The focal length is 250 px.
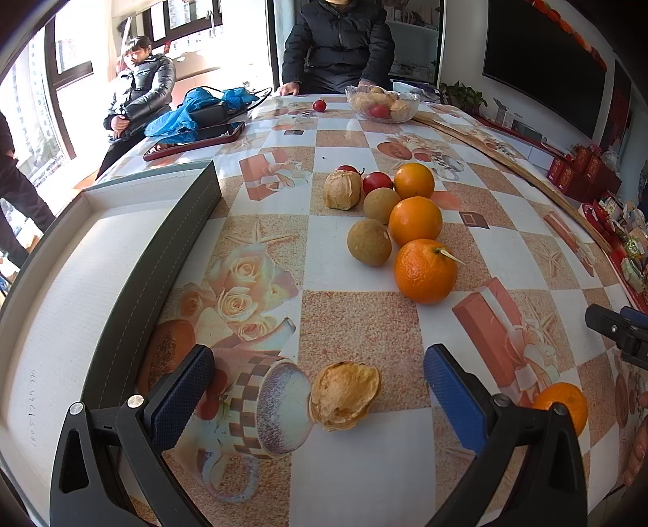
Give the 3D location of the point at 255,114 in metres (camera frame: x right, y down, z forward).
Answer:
(-0.102, -0.263, 0.332)

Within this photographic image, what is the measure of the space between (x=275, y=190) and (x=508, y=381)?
0.604 ft

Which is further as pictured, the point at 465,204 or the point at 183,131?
the point at 183,131

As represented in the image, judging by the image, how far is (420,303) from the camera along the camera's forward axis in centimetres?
10.7

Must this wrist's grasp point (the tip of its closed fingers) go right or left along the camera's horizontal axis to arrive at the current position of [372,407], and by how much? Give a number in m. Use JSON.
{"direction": "right", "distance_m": 0.021}

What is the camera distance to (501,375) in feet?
0.278

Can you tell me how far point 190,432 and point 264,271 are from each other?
0.274 feet

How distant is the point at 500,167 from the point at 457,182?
0.115m

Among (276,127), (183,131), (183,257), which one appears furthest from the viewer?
(183,131)

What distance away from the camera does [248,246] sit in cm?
13.5

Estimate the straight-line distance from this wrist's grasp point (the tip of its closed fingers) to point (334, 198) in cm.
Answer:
8.6

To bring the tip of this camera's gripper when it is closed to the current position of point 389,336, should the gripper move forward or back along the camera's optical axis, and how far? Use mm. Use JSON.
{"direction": "back", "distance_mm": 30}

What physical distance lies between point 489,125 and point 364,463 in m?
2.191

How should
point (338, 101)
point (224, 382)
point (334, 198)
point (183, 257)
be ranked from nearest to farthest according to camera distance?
1. point (224, 382)
2. point (183, 257)
3. point (334, 198)
4. point (338, 101)

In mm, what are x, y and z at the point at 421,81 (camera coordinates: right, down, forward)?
(740, -1403, 1263)

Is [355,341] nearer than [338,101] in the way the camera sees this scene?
Yes

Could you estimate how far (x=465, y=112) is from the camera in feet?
4.766

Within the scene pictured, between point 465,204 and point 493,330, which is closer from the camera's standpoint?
point 493,330

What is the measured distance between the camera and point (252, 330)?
10.3 cm

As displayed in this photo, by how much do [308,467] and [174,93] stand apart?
1.943 meters

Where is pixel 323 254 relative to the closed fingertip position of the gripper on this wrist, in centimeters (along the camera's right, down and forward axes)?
(0.3, -4.7, 0.0)

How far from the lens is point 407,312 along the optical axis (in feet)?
0.354

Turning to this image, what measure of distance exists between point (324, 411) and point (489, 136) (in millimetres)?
462

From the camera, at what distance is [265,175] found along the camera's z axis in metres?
0.187

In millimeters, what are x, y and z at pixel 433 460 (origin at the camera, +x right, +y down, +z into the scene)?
(43, 68, 67)

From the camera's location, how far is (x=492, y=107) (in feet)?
4.552

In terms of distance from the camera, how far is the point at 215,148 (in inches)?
9.45
